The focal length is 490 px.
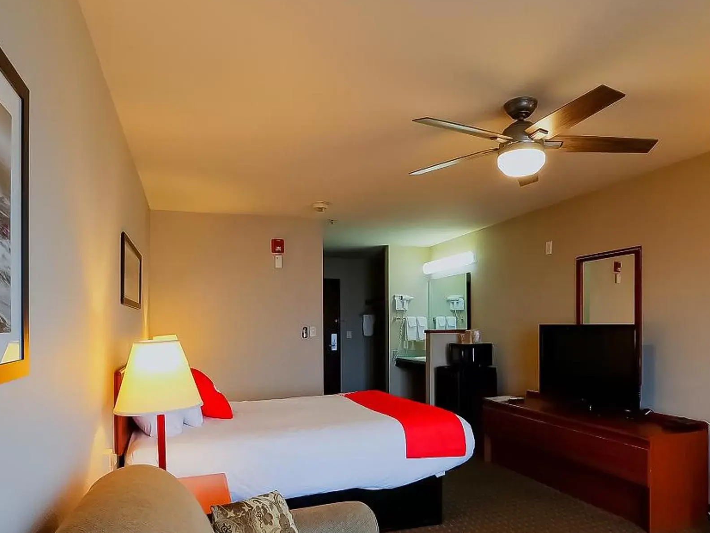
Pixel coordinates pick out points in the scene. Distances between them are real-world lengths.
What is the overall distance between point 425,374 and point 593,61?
13.4 ft

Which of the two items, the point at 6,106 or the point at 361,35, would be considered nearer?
the point at 6,106

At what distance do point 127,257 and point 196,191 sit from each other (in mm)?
1230

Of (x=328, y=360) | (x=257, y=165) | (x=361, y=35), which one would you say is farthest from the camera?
(x=328, y=360)

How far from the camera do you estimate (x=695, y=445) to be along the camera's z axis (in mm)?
2903

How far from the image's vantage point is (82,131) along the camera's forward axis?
186 cm

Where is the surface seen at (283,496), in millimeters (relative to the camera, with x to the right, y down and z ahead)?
(-359, 1189, 2379)

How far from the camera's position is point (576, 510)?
123 inches

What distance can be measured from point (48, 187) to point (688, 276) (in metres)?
3.64

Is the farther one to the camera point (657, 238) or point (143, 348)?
point (657, 238)

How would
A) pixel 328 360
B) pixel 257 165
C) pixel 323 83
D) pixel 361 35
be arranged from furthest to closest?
pixel 328 360
pixel 257 165
pixel 323 83
pixel 361 35

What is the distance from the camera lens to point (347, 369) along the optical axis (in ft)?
25.2

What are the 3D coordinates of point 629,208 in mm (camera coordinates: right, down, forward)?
(2119, -412, 3745)

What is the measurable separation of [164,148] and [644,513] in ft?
12.3

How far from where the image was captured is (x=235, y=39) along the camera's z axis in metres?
2.01

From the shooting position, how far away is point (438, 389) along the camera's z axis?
5.41 meters

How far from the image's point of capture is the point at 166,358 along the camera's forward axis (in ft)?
6.64

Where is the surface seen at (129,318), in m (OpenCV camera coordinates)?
(-1.43, 0.36, 3.15)

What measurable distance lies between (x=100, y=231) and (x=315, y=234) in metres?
3.01

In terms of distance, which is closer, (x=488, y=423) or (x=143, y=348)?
(x=143, y=348)

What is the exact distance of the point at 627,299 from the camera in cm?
369

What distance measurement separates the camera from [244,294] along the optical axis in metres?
4.82

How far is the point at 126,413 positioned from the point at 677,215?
359 cm
